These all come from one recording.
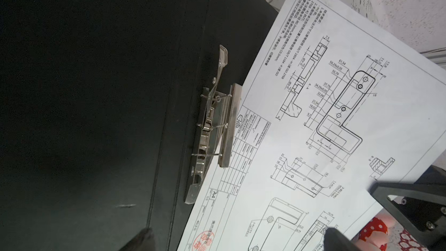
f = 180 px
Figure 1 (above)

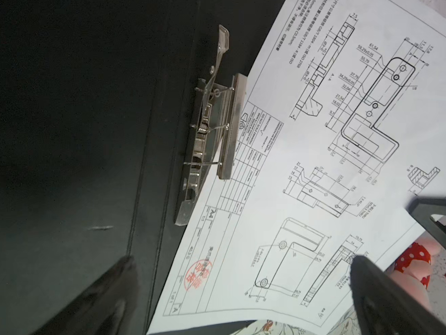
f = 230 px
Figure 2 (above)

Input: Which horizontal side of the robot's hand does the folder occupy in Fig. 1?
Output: Left.
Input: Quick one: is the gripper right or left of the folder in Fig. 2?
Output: Right.
